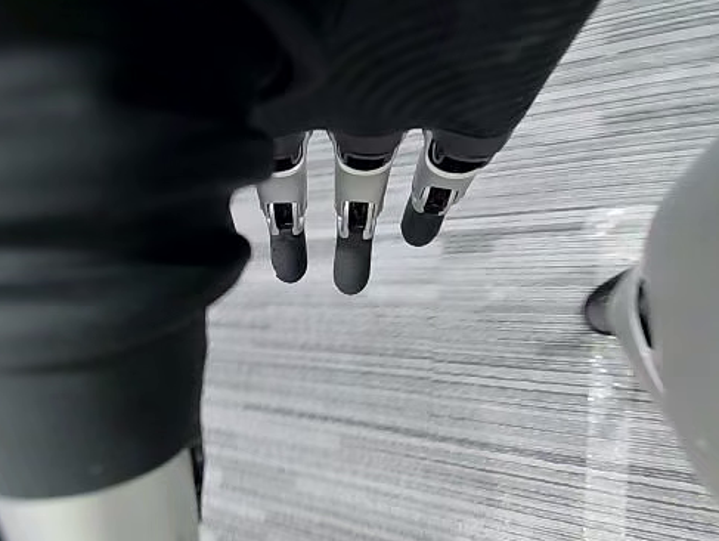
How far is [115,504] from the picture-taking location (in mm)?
88

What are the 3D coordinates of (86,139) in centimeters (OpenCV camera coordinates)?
(-3.1, -1.5, 4.9)

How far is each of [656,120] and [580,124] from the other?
0.078 m

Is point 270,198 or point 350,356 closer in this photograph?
point 270,198

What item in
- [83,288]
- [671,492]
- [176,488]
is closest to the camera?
[83,288]

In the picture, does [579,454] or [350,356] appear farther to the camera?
[350,356]

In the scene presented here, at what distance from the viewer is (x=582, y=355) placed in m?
0.555

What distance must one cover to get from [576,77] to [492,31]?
62.9 cm

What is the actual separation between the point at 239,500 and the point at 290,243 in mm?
711

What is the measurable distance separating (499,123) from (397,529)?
645 mm

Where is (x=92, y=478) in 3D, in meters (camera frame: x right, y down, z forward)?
(-0.053, 0.041, 0.082)

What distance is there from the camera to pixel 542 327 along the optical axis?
0.579m

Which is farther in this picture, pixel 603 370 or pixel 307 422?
pixel 307 422

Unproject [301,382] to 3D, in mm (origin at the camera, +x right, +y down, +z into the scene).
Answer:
(-95, 184, 717)

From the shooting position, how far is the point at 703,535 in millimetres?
480

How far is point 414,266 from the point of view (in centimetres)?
66.1

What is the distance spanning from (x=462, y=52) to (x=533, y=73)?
0.067ft

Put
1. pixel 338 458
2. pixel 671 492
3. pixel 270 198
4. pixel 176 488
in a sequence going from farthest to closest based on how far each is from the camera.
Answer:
pixel 338 458 → pixel 671 492 → pixel 270 198 → pixel 176 488

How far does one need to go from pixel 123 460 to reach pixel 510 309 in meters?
0.567

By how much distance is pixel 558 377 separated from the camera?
0.561m

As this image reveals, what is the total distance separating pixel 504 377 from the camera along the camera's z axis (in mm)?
587

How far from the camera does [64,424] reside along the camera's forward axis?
0.223ft

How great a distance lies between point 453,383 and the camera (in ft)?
2.011
